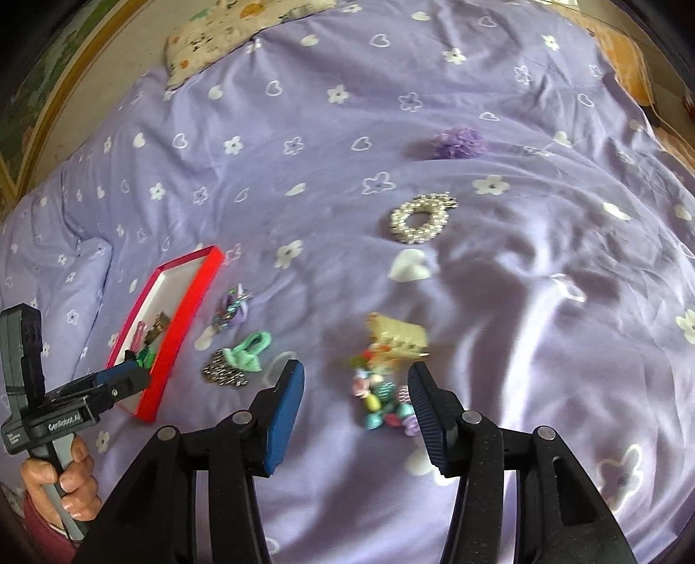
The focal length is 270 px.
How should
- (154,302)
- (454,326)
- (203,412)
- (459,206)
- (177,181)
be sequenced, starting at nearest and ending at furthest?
1. (454,326)
2. (203,412)
3. (459,206)
4. (154,302)
5. (177,181)

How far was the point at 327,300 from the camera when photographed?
0.24 meters

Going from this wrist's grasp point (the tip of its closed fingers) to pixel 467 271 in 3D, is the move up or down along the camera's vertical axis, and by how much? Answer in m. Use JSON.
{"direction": "up", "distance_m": 0.057}

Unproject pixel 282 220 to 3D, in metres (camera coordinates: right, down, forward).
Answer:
(-0.101, -0.111, 0.362)

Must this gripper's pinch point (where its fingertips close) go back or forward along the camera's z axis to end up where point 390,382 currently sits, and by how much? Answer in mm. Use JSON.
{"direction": "forward", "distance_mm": 34}

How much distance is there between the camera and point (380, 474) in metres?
0.12

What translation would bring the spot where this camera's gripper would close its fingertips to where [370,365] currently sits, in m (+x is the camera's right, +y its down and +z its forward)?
(0.010, 0.008, 0.041)

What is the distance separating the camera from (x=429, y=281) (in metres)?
0.21

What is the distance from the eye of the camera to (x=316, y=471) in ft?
0.45

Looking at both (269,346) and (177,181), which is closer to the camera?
(269,346)

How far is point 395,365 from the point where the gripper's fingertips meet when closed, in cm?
4.9

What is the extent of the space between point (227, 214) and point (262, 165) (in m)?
0.13

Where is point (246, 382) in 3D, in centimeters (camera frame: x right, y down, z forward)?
(-9.4, 7.5, 21.4)

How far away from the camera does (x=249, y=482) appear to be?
52 millimetres

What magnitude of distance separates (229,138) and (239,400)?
533 millimetres

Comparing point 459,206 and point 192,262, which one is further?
point 192,262

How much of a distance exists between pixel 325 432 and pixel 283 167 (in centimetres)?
46.5

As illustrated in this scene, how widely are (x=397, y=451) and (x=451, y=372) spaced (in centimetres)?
5.6

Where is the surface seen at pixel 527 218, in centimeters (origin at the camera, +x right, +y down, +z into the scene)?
(15.9, -7.2, 20.0)

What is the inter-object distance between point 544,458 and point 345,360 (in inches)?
6.09

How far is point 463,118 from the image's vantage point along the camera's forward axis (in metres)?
0.37

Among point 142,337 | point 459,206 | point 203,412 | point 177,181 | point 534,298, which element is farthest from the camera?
point 177,181

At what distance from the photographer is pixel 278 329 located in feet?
0.79

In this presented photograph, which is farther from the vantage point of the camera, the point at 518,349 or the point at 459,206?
the point at 459,206

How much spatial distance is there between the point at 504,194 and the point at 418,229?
4.19 inches

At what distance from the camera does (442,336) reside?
0.556 feet

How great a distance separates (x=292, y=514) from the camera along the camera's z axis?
11.8 centimetres
